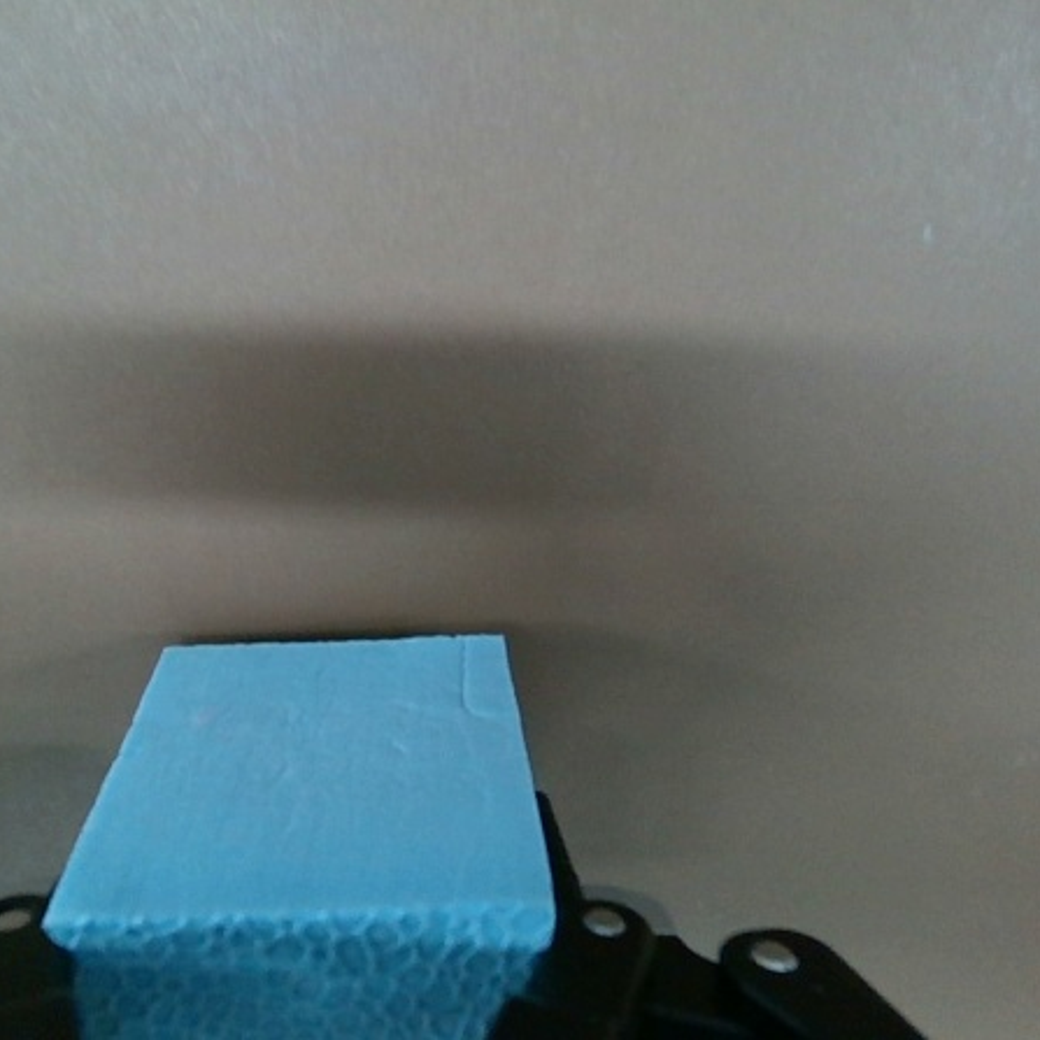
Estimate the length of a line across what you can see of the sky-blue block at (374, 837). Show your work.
Real size ~ 6.1 cm
Opposite edges: (80, 837), (540, 837)
Size in the image = 540 - 80 = 460 px
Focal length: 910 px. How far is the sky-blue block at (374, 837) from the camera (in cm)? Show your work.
Distance from the camera = focal length * real size / size in the image = 910 * 6.1 / 460 = 12.1 cm
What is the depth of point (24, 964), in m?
0.102
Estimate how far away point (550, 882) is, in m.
0.113
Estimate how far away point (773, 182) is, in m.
0.147
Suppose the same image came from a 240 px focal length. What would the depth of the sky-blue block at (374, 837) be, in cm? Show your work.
Distance from the camera = focal length * real size / size in the image = 240 * 6.1 / 460 = 3.2 cm
